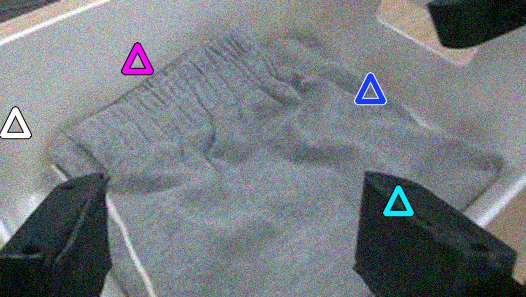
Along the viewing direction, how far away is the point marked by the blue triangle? 33.1 cm.
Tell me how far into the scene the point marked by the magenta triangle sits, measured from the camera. 27.3 cm.
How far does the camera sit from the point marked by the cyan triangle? 8.9 cm.
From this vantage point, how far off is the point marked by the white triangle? 23.0 cm.
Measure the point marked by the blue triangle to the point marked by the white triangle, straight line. 23.6 cm.
